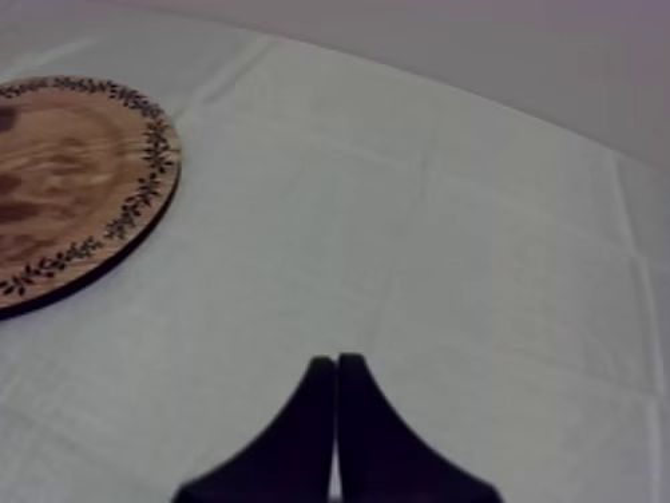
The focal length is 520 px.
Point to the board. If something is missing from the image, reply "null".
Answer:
[54, 167]
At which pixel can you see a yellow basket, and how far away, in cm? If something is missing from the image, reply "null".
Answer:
null
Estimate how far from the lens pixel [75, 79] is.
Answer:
roughly 45.6 cm
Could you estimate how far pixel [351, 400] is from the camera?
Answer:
roughly 9.3 cm
